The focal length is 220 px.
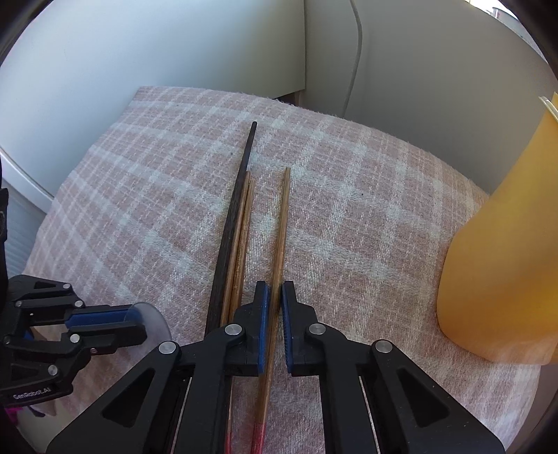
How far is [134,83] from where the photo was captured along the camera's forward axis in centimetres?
23.0

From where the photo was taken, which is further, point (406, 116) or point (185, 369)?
point (406, 116)

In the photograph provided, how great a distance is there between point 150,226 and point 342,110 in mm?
379

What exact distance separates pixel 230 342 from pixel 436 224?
161mm

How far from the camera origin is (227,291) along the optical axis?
120 mm

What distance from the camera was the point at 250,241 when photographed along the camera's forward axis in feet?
0.45

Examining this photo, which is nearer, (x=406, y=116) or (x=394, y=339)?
(x=394, y=339)

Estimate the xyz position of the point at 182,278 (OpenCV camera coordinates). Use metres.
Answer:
(-0.060, 0.030, 0.130)

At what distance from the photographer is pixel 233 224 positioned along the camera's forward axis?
13.7cm

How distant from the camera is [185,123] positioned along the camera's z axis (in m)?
0.20

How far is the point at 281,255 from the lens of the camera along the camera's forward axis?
130 millimetres

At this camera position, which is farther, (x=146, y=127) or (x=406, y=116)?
(x=406, y=116)

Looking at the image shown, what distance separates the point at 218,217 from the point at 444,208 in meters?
0.18

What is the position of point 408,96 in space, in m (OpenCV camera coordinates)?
(0.191, -0.193, 0.217)

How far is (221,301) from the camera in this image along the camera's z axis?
4.64 inches

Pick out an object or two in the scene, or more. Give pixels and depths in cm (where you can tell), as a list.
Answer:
- yellow cup (505,262)
- checked cloth (348,217): 13.9 cm

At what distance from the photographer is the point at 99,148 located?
205 millimetres

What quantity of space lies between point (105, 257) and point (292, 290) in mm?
156
